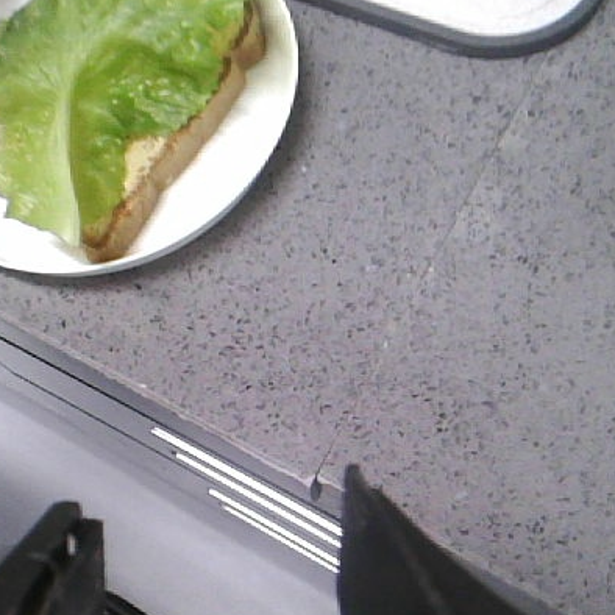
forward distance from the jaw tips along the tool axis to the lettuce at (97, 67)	23.0 cm
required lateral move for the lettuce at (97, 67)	Left
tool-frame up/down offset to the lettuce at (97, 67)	Up: 6.5 cm
